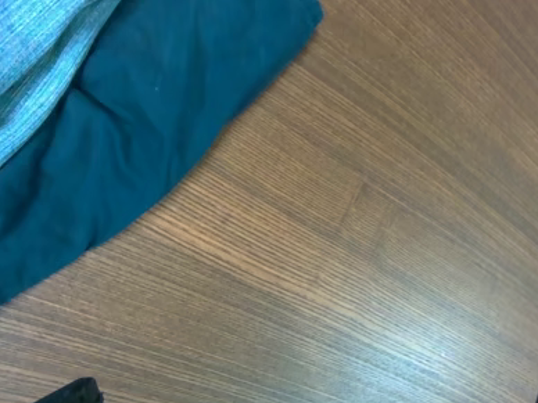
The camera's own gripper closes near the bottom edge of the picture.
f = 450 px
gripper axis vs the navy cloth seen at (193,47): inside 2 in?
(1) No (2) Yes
1
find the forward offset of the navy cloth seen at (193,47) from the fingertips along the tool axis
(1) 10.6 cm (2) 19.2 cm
2
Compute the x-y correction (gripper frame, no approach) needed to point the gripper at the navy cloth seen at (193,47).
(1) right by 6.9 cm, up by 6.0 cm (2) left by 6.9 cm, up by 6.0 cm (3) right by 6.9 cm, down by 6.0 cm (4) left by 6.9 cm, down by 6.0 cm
2
